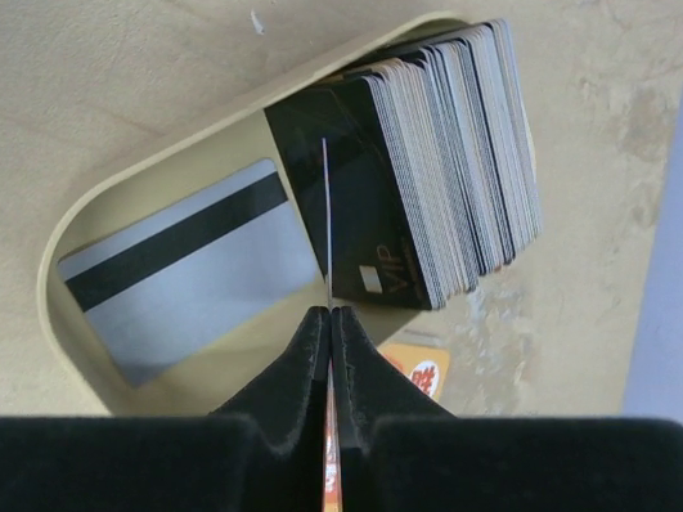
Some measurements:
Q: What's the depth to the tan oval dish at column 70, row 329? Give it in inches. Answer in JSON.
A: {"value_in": 7.4}
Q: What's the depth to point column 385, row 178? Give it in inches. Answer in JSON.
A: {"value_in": 7.3}
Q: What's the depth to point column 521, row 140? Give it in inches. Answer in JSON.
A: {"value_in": 8.2}
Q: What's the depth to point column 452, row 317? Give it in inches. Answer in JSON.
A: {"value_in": 11.2}
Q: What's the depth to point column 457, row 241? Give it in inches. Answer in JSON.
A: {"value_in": 7.9}
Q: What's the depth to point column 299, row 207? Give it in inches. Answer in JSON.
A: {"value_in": 8.9}
